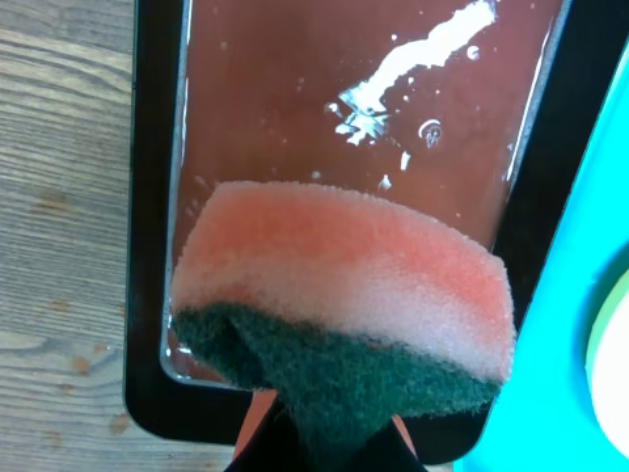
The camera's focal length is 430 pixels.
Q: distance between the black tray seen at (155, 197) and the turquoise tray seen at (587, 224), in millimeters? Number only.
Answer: 228
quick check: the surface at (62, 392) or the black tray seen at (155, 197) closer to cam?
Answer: black tray seen at (155, 197)
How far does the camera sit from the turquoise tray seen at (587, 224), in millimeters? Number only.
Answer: 227
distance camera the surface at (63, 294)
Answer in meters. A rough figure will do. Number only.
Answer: 0.24
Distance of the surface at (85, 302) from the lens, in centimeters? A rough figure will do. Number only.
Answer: 24
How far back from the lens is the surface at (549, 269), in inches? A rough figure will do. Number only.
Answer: 9
